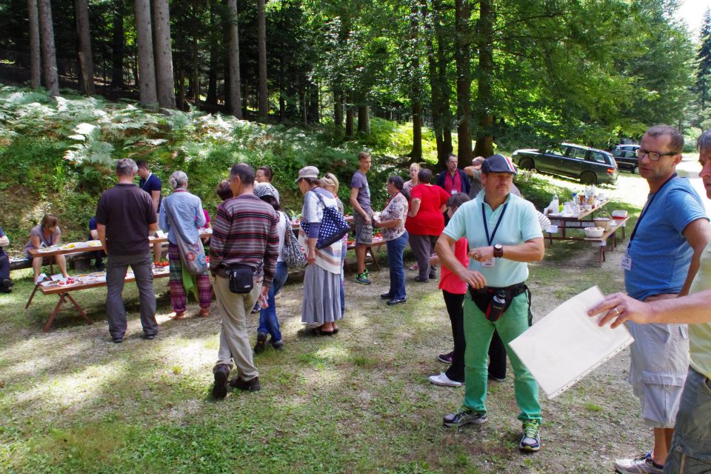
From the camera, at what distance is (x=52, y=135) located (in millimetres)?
11195

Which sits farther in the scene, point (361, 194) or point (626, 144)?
point (626, 144)

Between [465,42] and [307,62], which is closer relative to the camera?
[465,42]

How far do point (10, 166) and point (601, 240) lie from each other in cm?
1149

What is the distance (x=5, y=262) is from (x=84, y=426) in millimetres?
5080

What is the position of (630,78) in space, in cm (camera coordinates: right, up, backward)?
(740, 425, -1371)

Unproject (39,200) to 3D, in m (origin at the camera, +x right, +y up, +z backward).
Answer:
(-6.16, 0.71, -9.95)

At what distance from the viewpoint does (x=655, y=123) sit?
28.2 metres

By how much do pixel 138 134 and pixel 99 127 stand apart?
965 millimetres

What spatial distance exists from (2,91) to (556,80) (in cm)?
1440

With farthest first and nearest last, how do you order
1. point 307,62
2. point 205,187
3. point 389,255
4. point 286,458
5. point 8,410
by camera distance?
point 307,62 → point 205,187 → point 389,255 → point 8,410 → point 286,458

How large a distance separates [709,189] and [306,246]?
4074mm

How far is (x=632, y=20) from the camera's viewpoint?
1240 centimetres

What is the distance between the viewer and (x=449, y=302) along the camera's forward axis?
4633 millimetres

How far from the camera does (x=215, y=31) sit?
19.2 m

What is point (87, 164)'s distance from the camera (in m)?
10.4

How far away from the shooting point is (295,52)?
72.4ft

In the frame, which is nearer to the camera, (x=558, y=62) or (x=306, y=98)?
(x=558, y=62)

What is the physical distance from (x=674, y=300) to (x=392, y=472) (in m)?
2.21

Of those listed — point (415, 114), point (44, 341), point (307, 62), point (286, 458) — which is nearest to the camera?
point (286, 458)

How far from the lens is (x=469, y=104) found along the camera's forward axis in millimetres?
13477

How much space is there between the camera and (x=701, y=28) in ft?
194

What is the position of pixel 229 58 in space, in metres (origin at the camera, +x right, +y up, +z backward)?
(-4.45, 6.34, -18.08)
